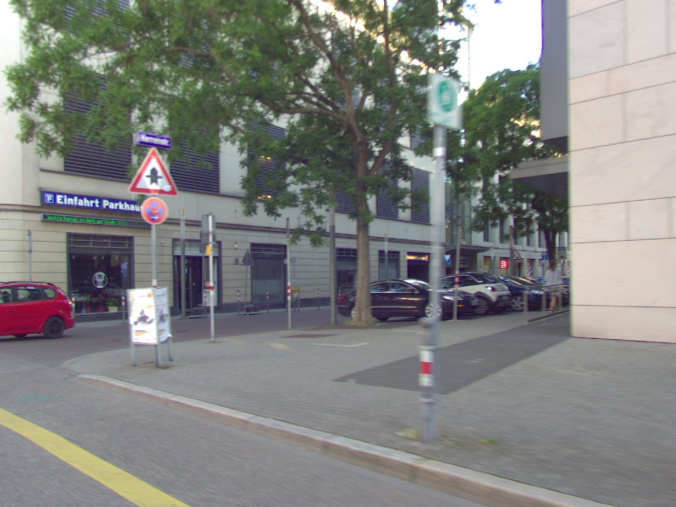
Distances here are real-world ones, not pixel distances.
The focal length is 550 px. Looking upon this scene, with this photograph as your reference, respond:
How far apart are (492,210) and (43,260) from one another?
904 inches

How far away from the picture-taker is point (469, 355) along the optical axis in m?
7.59

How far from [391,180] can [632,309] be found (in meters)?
7.26

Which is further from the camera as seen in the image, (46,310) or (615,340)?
(46,310)

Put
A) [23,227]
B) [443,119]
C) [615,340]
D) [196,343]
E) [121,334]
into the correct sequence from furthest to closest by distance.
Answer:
[23,227] > [121,334] > [196,343] > [615,340] > [443,119]

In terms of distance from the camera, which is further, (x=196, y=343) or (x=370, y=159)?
(x=370, y=159)

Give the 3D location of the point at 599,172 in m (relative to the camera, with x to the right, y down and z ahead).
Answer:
(4.59, -1.38, 10.40)

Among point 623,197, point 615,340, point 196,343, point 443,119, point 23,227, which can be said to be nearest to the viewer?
point 443,119

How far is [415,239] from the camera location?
4277 cm

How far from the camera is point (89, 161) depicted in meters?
23.3

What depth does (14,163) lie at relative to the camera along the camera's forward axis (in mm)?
18362

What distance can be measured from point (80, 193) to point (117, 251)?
2.93m

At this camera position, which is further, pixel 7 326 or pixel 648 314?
pixel 7 326

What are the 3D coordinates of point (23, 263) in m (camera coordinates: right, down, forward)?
(-11.22, 0.34, 18.40)

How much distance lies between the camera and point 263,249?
28998 mm

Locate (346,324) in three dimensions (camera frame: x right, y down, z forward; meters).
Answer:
(0.17, 1.65, 13.01)

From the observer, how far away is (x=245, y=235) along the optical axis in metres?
27.7

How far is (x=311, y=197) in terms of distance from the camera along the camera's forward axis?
14.6 meters

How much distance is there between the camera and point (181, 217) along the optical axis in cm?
2226

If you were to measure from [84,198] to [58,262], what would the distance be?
2617 mm

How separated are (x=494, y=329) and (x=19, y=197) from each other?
16.7 metres

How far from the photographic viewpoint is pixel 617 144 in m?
10.2

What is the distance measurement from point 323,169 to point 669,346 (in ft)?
29.2
